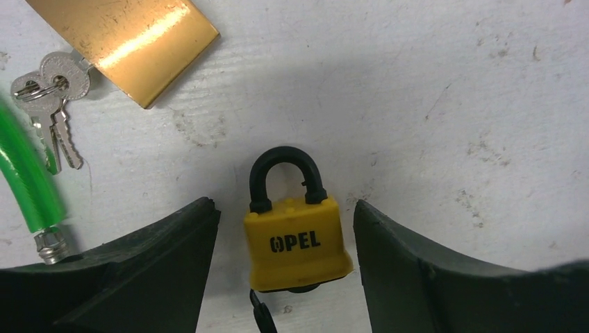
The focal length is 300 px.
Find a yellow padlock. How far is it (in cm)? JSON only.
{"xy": [299, 256], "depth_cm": 13.5}
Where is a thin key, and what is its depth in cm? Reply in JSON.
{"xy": [60, 116], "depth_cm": 13.2}
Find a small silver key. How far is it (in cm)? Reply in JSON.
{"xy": [64, 65], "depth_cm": 12.0}
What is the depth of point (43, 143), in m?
0.134
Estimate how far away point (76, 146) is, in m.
0.137
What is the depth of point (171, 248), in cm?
9.8
